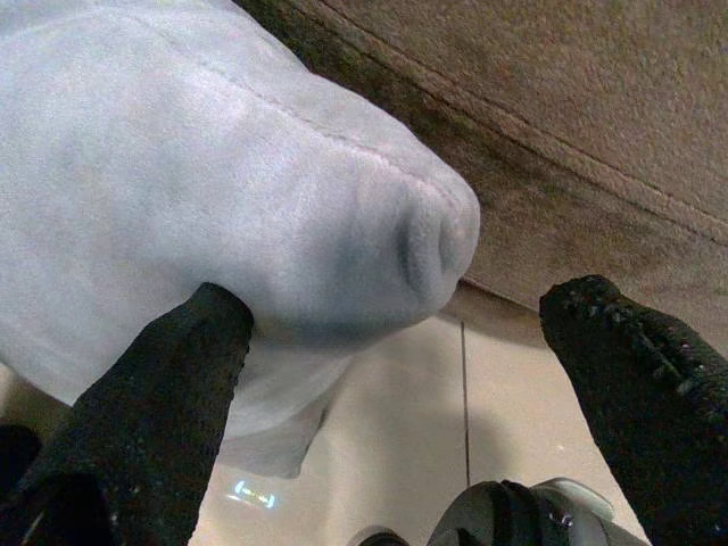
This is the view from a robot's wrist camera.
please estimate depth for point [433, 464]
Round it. Approximately 48 cm.
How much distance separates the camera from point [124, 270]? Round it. Approximately 10 cm.
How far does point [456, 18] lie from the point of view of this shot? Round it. Approximately 12 cm.
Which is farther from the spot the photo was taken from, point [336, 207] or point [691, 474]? Point [336, 207].
